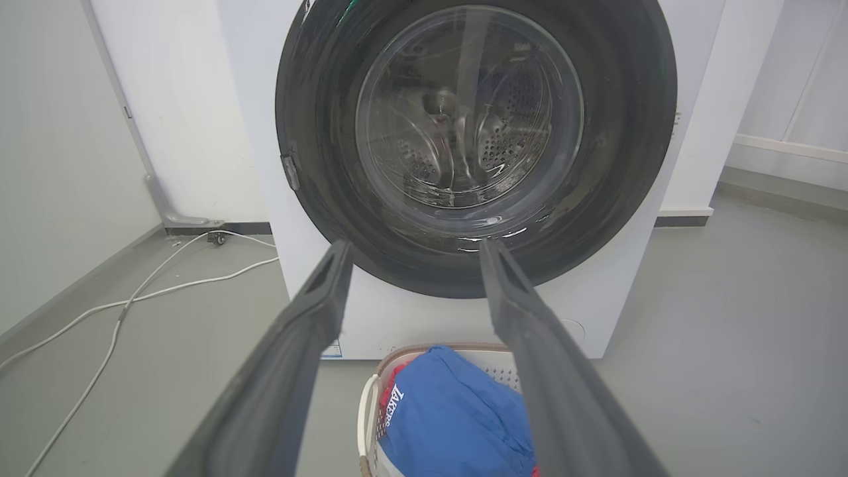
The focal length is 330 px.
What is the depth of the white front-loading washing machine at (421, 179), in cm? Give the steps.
Actual span ≈ 60.0 cm
Edges: (260, 179), (668, 179)
Apparent span = 668 − 260 = 408 px
Distance = focal length × actual span / apparent span = 330 × 60.0 / 408 = 48.5 cm
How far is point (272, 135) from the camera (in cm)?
44.2
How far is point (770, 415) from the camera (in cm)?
56.0
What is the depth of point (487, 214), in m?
0.529
